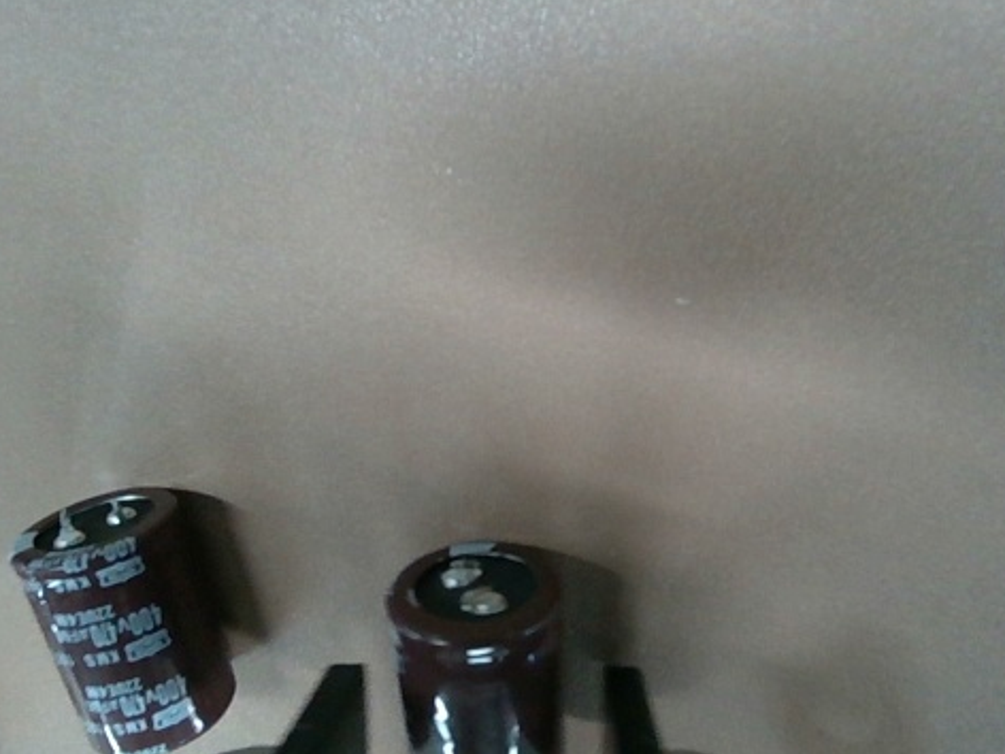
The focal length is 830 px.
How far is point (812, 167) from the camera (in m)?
0.12
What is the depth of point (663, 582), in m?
0.15
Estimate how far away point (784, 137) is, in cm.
11.6
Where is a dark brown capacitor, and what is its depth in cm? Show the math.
Position in the image: (478, 729)
Endpoints: (406, 723), (563, 720)
Size in pixels = √((563 - 406)² + (723 - 720)²) = 157 px
Real size ≈ 2.7 cm
Distance = focal length · real size / size in pixels = 830 · 2.7 / 157 = 14.3 cm
